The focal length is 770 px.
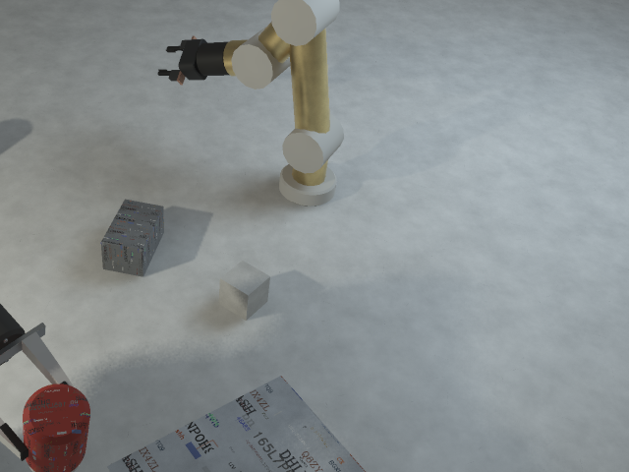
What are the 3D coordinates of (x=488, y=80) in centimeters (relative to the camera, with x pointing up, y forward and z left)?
(40.3, 202.0, -45.0)

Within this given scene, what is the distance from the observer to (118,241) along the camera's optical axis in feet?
4.238

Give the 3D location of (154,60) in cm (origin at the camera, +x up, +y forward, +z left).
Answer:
(43.7, 190.4, 39.8)

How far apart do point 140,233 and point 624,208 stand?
1007mm

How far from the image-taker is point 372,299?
1353 millimetres

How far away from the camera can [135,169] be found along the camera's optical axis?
1.555 metres

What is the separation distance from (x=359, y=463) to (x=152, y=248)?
1.731 feet

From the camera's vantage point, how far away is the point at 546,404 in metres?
1.222

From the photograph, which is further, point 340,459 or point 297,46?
point 297,46

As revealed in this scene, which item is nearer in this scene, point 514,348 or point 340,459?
point 340,459

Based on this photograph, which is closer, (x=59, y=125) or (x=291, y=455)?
(x=291, y=455)

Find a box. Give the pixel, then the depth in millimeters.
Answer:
(133,238), 1302 millimeters

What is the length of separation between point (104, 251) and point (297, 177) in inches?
16.46

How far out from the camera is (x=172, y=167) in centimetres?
157.5

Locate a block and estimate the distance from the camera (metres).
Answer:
(244, 290), 1.247 metres

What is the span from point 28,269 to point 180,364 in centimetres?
33.7

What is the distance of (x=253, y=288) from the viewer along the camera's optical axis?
1252 mm

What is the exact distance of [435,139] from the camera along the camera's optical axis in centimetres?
177.4

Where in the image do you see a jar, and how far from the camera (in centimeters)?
(56,428), 72.2 centimeters

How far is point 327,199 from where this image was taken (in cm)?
153.6
